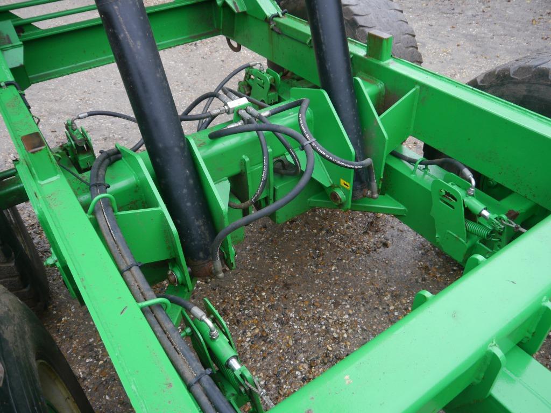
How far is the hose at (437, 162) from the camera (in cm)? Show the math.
Endpoints: (392, 150), (474, 193)
True size ≈ 31.2 cm
Size in the image = √((474 − 392)² + (193 − 150)²) = 93 px
Focal length ≈ 450 px
Depth = focal length × true size ÷ size in the image = 450 × 31.2 ÷ 93 = 151.0 cm
